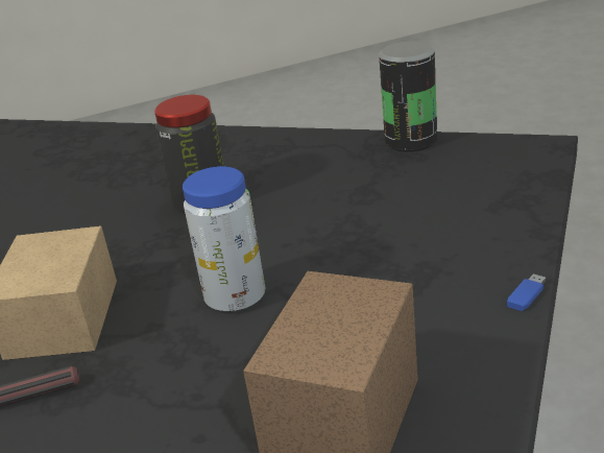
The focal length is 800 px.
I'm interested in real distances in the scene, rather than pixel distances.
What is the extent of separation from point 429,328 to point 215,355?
188 millimetres

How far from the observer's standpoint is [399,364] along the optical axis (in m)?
0.582

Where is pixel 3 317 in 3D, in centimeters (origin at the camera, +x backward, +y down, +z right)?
(-70.5, 8.1, -26.6)

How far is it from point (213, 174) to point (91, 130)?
542 millimetres

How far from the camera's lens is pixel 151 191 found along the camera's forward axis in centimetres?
99.7

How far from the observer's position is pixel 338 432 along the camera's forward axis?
53.1 centimetres

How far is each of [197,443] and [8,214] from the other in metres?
0.506

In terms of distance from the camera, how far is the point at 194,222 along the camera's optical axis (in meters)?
0.707

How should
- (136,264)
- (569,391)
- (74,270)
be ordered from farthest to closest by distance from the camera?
(569,391) → (136,264) → (74,270)

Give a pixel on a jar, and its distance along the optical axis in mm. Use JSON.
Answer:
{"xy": [187, 141], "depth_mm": 877}

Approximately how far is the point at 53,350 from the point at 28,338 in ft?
0.081

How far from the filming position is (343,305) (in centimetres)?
58.4

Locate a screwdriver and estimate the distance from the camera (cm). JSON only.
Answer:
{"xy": [13, 392], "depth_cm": 66.7}

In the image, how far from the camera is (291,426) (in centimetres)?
54.5

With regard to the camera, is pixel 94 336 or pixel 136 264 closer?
pixel 94 336

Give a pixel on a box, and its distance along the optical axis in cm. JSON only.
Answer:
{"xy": [335, 380], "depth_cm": 51.5}

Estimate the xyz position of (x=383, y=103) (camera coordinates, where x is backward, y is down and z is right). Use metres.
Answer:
(-0.998, -0.151, 0.100)

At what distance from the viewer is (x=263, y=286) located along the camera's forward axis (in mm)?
762

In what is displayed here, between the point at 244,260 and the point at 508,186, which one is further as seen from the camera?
the point at 508,186

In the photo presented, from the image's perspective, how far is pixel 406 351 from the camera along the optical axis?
0.600 m
